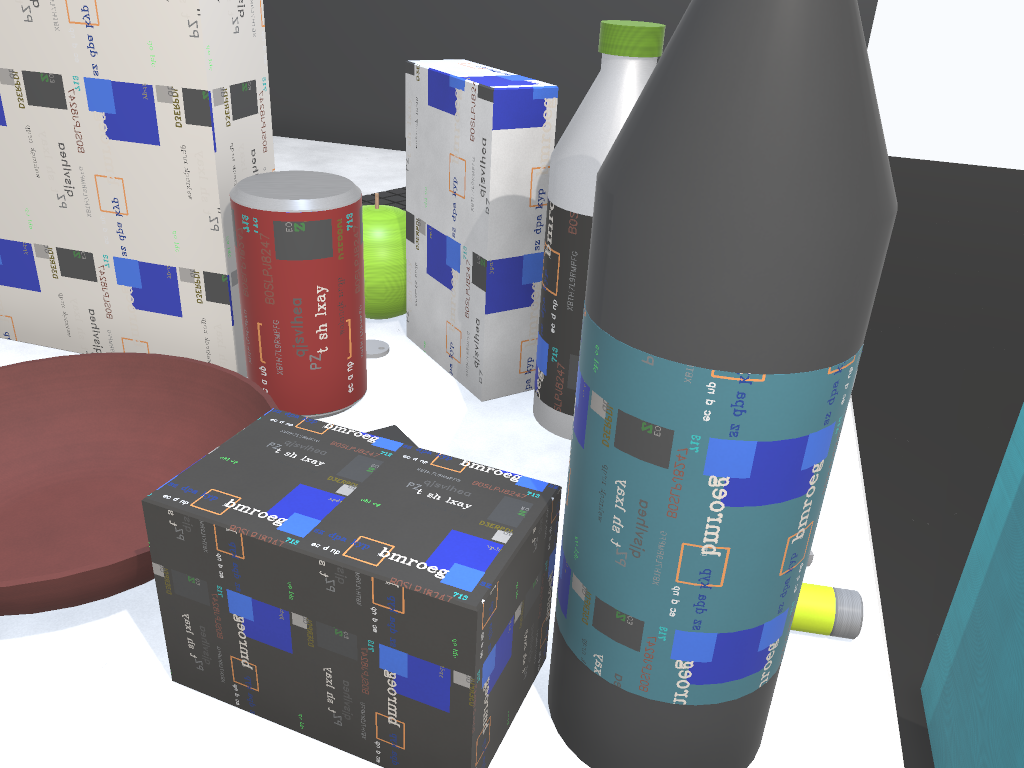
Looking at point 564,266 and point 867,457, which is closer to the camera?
point 564,266

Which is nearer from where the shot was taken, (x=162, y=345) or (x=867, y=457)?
(x=162, y=345)

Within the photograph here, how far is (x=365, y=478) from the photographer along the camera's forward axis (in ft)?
0.952

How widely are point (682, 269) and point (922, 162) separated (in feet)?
15.673

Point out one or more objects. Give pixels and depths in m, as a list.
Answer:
- can (302, 288): 0.440 m

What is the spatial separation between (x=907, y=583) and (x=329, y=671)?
137.2 cm

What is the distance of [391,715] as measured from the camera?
0.884ft

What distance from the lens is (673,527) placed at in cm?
23.4

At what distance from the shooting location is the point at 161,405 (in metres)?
0.434

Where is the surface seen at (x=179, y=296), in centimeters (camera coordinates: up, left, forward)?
(4.9, 18.8, 49.5)

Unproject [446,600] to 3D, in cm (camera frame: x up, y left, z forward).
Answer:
(-5.9, 1.8, 24.0)

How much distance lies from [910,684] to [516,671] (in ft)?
3.740

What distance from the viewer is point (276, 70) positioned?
3.517ft

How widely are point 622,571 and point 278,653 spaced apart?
11.5cm

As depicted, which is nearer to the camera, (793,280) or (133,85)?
(793,280)

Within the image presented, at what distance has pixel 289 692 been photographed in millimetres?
285

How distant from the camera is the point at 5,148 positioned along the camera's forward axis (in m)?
0.486

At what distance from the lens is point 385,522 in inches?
10.60
